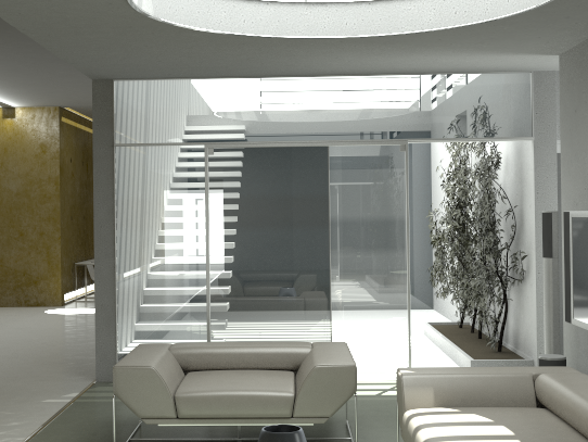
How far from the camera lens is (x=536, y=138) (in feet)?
28.0

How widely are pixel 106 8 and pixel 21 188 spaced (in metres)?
10.6

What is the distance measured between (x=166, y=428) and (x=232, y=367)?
661mm

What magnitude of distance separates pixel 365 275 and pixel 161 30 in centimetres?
316

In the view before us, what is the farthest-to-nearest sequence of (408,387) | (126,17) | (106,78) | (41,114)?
(41,114)
(106,78)
(126,17)
(408,387)

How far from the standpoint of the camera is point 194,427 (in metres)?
6.70

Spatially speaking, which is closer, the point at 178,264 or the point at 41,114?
the point at 178,264

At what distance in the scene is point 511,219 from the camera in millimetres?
9440

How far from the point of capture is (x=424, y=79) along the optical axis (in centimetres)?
854

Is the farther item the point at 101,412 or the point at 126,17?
the point at 101,412

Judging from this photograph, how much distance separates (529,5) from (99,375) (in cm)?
494

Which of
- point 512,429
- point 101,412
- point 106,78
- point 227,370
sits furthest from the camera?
point 106,78

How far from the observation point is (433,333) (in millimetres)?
10903

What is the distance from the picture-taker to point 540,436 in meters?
4.55

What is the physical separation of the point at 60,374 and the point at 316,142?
10.6 ft

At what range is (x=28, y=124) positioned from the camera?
616 inches

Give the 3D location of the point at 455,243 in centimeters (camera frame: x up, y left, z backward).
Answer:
(-25, -175, -1060)

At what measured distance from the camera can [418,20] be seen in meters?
6.53

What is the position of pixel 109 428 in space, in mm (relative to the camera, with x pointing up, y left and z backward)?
(-1444, 1290, -6674)

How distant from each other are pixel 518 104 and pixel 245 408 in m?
4.16

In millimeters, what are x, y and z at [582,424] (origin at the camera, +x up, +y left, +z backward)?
(-934, -1324, -4515)

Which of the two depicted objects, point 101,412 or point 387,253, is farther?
point 387,253

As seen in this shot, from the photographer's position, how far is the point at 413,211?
48.1ft
